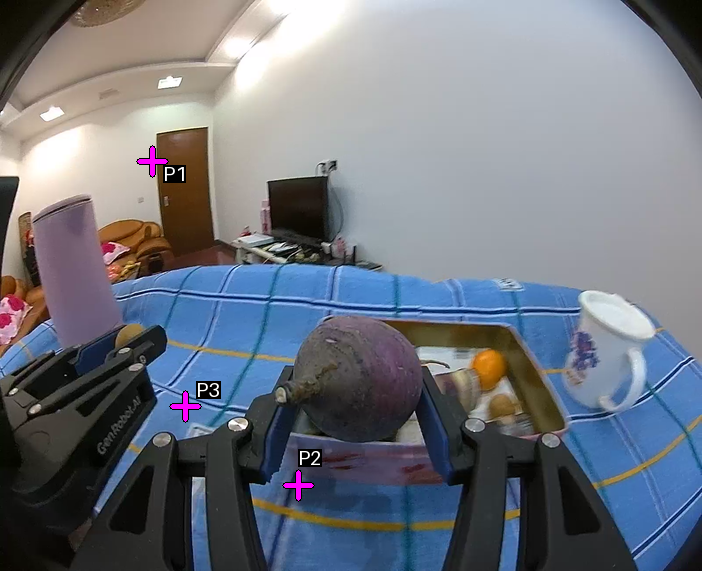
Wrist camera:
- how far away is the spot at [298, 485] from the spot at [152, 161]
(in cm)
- 472.1 cm.
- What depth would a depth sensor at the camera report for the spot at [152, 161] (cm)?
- 287.3 cm.
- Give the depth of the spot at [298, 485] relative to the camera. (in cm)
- 15.3 cm.
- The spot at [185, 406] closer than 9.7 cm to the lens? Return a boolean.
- False
